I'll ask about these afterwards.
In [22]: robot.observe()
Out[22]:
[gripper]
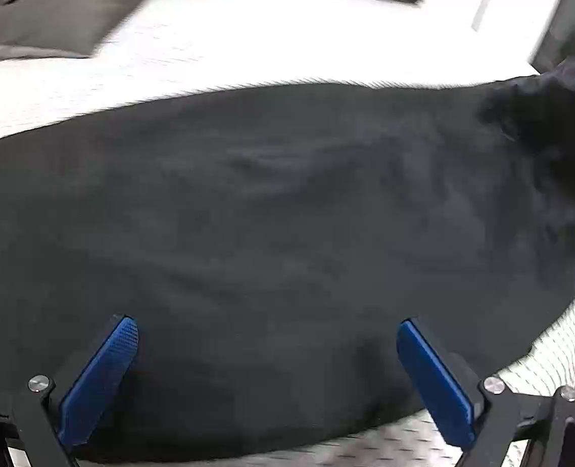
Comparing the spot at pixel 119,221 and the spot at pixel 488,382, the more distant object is the spot at pixel 119,221.
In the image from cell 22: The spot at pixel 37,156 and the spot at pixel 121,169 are 86 millimeters apart.
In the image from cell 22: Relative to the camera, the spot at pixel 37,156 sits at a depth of 185 millimeters.
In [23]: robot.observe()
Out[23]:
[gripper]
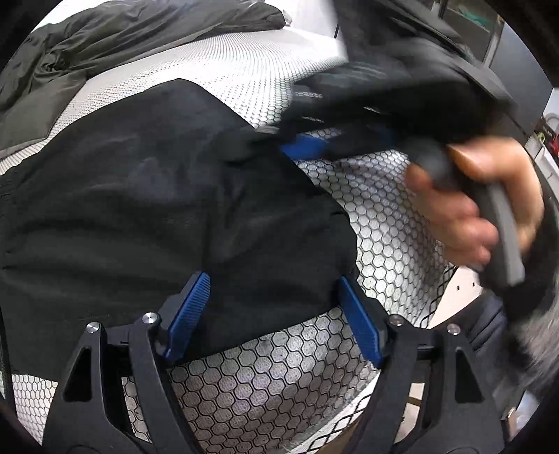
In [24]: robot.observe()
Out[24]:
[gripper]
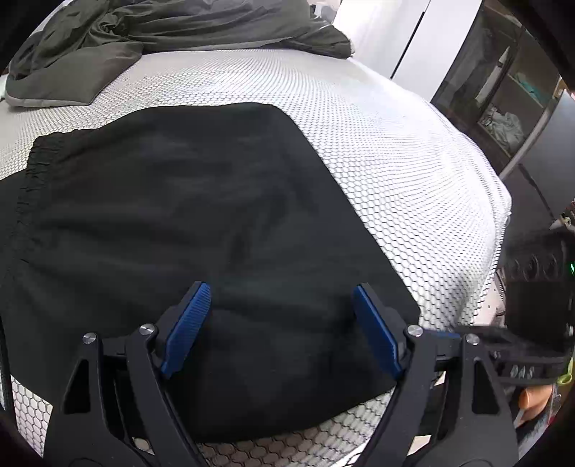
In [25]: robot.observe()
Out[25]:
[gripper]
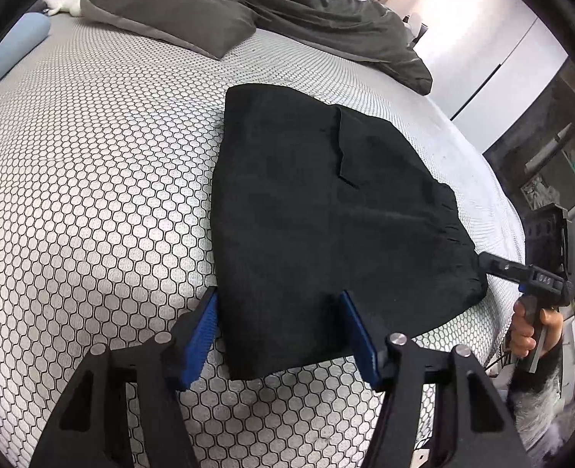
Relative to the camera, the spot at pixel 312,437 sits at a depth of 120 millimeters.
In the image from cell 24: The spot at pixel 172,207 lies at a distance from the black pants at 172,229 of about 17 millimeters.
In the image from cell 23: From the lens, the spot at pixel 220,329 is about 109 millimeters away.
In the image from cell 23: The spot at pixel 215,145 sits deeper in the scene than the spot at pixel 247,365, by 62 millimeters.
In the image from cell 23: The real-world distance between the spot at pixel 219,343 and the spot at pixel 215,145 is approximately 155 millimeters.
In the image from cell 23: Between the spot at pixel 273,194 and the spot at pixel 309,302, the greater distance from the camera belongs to the spot at pixel 273,194.
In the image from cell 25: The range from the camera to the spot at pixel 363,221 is 203 millimeters.
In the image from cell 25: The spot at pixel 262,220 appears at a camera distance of 161 millimeters.
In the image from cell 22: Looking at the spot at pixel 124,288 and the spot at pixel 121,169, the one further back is the spot at pixel 121,169.
